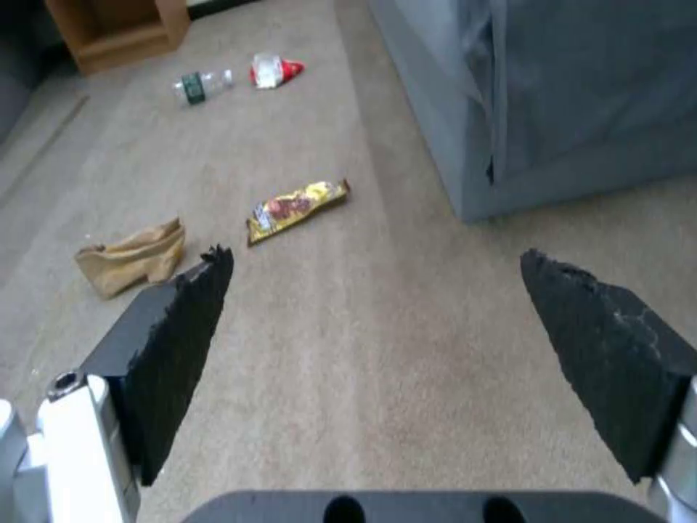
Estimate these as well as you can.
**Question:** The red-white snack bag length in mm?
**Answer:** Probably 158 millimeters.

